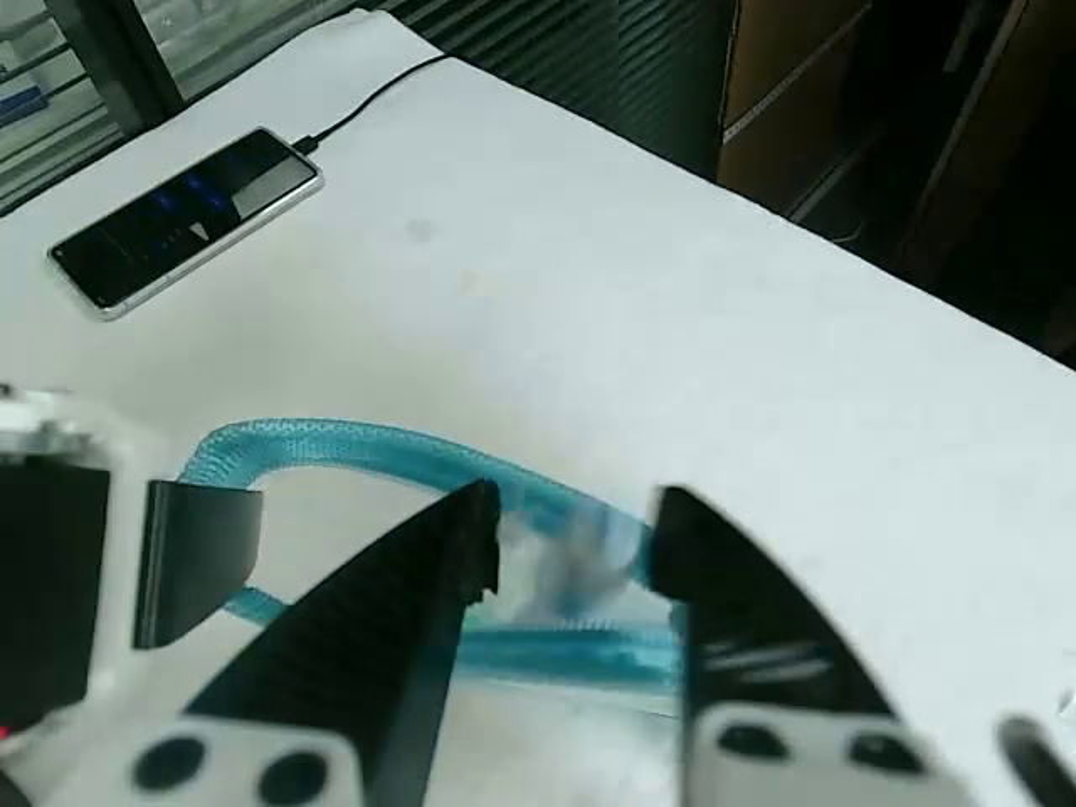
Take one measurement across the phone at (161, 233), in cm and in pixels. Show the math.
True size ≈ 15.8 cm
Endpoints: (74, 283), (299, 155)
Size in the image = √((299 − 74)² + (283 − 155)²) = 259 px
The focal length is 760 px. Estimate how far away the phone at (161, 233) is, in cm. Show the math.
Depth = focal length × true size / size in the image = 760 × 15.8 / 259 = 46.4 cm
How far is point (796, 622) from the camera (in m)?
0.101
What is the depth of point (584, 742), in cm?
30.9
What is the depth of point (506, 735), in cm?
31.2
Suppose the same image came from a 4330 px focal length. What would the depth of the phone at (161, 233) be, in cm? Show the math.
Depth = focal length × true size / size in the image = 4330 × 15.8 / 259 = 264.1 cm
